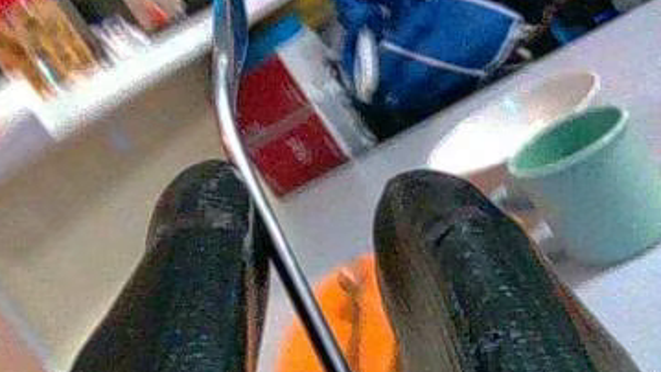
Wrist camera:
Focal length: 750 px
The mint-green cup seen at (588,172) sits 45.0 centimetres from the camera.
Edge to edge, the mint-green cup seen at (588,172) spans 7.7 centimetres.
